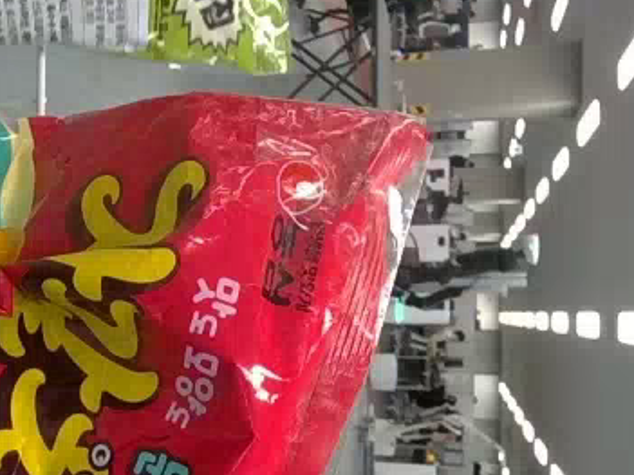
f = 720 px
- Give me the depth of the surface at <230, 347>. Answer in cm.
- I'd estimate 16 centimeters.
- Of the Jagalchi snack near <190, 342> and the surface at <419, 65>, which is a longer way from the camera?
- The surface at <419, 65> sits farther back.
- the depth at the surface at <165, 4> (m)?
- I'd say 0.28 meters.
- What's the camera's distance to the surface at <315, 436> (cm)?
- It's about 17 centimeters away.
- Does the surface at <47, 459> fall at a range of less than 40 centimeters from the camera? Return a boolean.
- true
